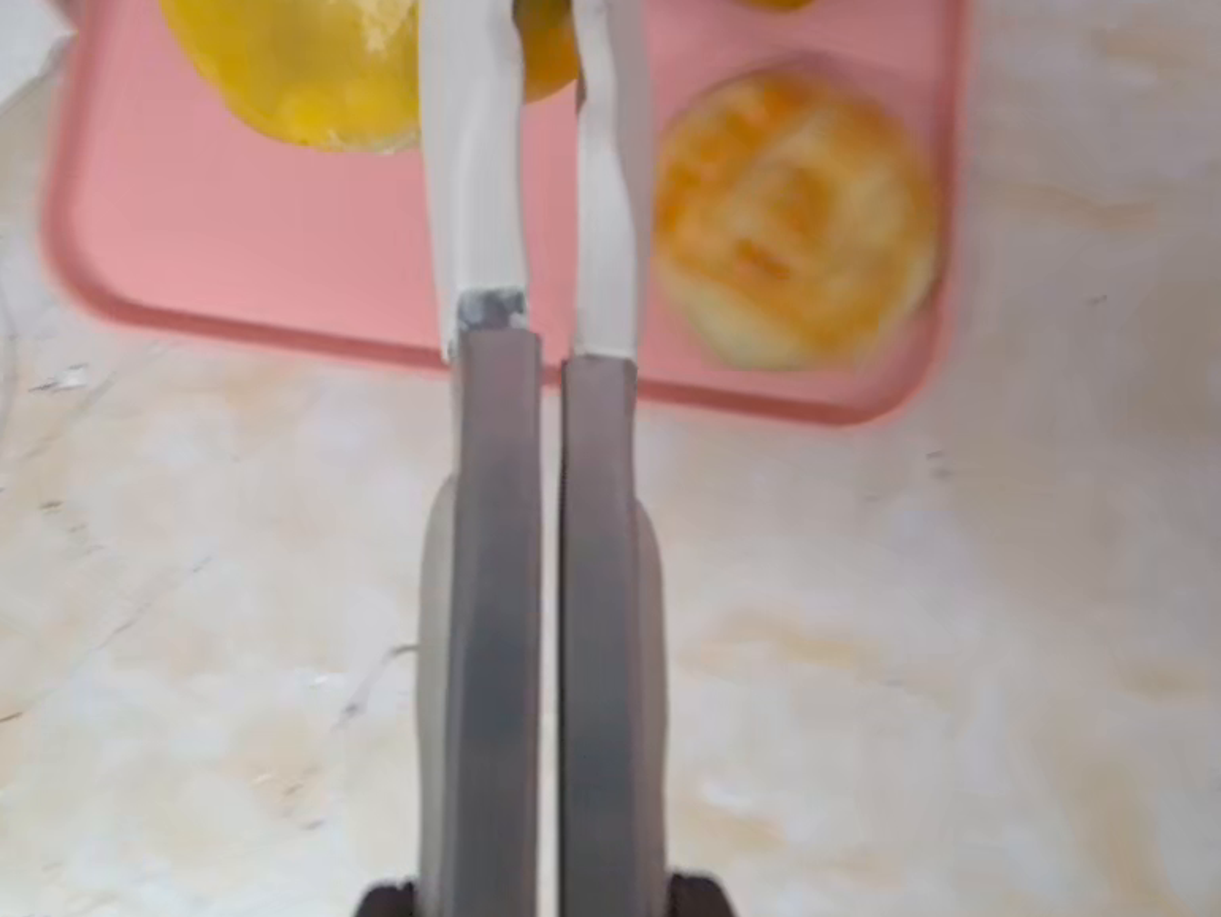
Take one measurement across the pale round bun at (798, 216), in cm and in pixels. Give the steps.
Actual size: about 7.5 cm
Opposite edges: (798, 69), (798, 368)
Size in pixels = 368 - 69 = 299 px
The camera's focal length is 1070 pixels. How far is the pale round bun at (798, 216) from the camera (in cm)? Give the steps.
Depth = focal length * actual size / size in pixels = 1070 * 7.5 / 299 = 26.8 cm
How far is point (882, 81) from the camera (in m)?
0.326
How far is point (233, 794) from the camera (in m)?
0.298
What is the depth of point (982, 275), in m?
0.319
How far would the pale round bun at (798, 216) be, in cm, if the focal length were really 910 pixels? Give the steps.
Depth = focal length * actual size / size in pixels = 910 * 7.5 / 299 = 22.8 cm
